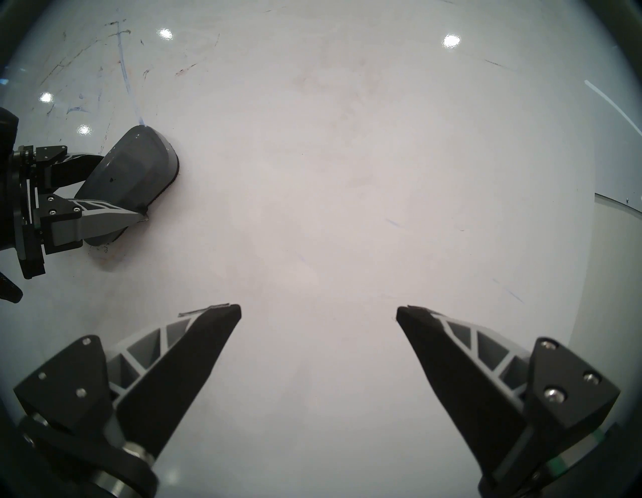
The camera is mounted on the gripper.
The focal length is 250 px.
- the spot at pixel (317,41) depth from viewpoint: 19.2 cm
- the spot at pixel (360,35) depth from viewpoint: 19.0 cm
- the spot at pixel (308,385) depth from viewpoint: 22.4 cm
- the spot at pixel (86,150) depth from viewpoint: 20.8 cm
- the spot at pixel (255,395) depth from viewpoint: 22.6 cm
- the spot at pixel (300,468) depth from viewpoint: 23.2 cm
